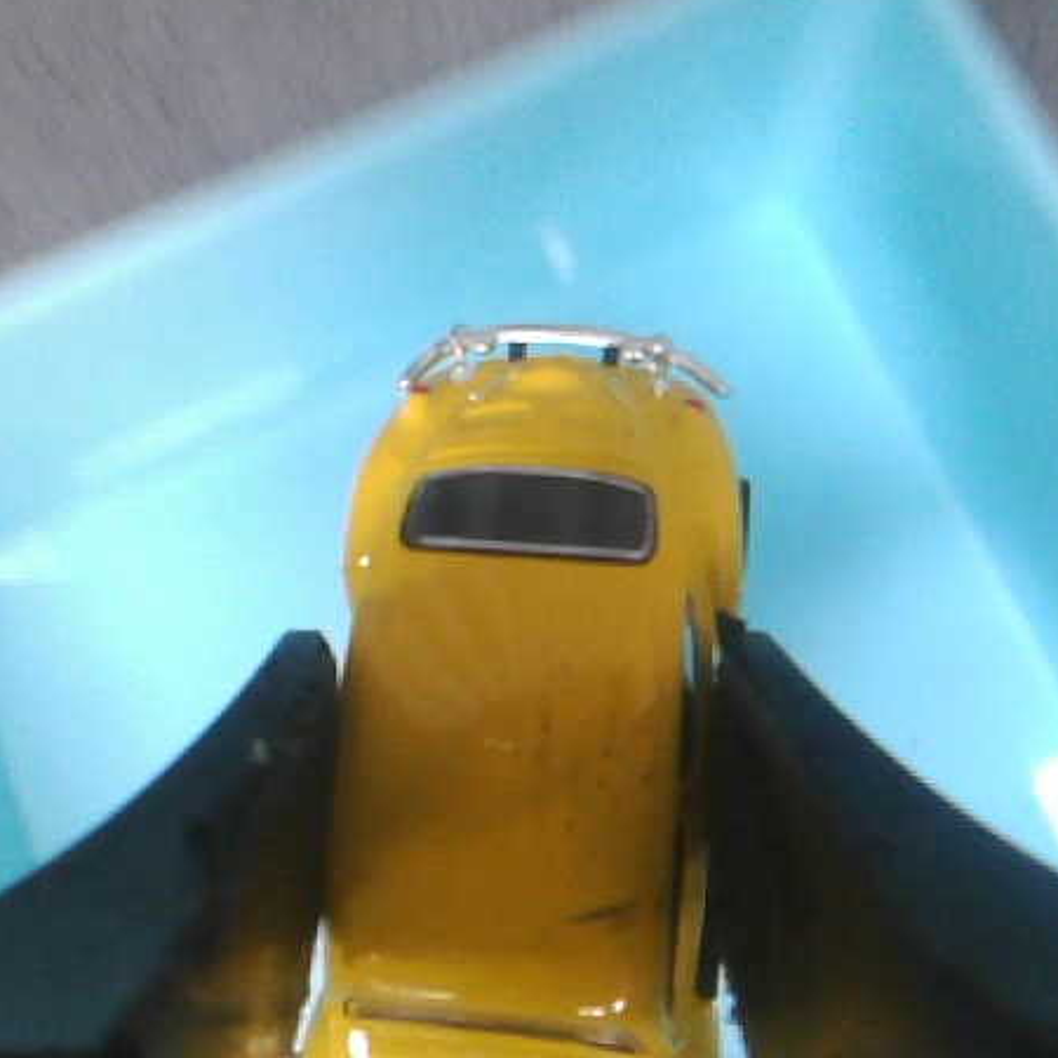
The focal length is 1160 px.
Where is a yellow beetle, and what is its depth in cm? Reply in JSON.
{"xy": [546, 551], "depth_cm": 10.8}
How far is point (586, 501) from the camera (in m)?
0.111
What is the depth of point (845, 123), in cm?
21.9
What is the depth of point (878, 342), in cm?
24.6
